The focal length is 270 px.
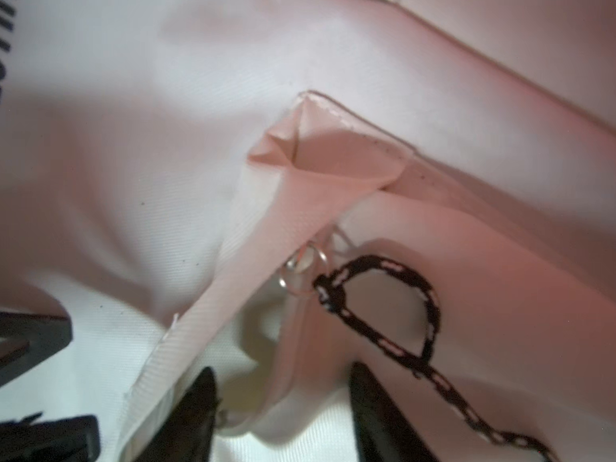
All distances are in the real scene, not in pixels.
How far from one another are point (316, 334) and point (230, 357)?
0.036m

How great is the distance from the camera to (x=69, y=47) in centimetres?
9.9

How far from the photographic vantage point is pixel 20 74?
0.329ft

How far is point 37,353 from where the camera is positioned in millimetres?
121

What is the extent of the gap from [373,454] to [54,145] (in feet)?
0.514

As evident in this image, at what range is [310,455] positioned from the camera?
0.105 meters

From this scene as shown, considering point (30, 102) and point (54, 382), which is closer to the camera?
point (30, 102)

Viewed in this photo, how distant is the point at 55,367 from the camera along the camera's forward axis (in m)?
0.126

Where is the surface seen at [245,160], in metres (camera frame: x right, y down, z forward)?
(-0.024, -0.025, 0.101)

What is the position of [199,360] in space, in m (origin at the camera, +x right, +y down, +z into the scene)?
(-0.043, 0.048, 0.104)

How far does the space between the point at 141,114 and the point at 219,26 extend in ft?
0.142

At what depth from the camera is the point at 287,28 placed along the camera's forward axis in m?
0.088

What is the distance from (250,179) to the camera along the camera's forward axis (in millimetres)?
97

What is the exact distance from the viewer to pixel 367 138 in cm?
9.6

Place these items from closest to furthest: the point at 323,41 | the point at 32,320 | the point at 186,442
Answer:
the point at 186,442
the point at 323,41
the point at 32,320

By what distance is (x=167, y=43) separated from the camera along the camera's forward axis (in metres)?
0.093

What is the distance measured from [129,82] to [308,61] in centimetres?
7.0

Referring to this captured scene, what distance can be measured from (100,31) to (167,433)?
0.132 metres

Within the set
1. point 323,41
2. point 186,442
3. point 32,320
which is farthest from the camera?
point 32,320

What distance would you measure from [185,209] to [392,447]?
0.319 feet

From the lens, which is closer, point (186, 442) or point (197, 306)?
point (186, 442)

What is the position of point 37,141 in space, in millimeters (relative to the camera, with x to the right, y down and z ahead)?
(-116, -36, 104)
